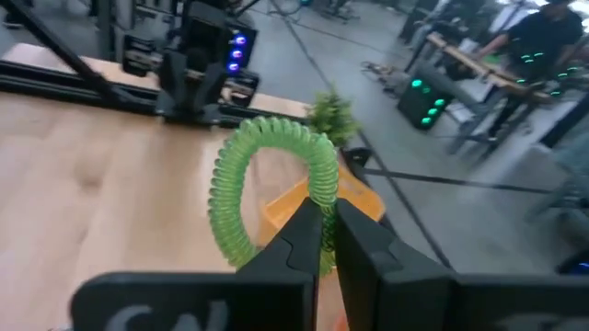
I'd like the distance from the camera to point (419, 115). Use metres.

3.316 metres

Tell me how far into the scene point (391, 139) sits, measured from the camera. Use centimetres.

284.1 centimetres

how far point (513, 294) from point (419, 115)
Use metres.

3.602 metres

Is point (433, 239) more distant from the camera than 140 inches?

no

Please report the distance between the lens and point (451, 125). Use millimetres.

3714 millimetres

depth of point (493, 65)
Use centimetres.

294.6 centimetres

